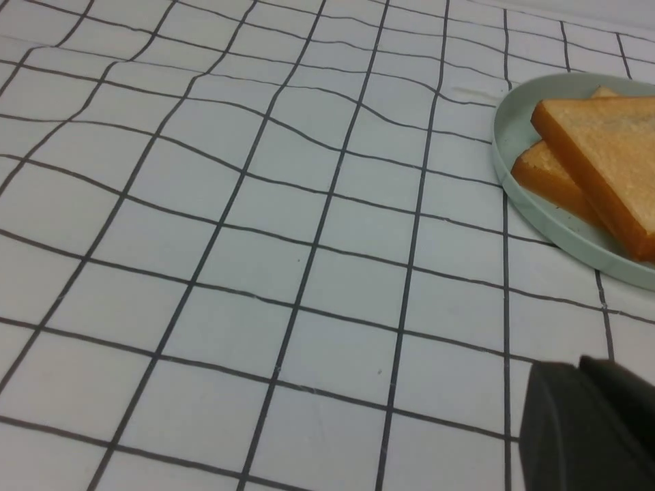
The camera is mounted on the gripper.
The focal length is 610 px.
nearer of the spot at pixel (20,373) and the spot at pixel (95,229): The spot at pixel (20,373)
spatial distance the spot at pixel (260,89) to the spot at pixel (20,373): 212 millimeters
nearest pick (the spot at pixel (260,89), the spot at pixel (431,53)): The spot at pixel (260,89)
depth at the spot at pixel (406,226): 317 millimeters
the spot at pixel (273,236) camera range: 299 millimeters
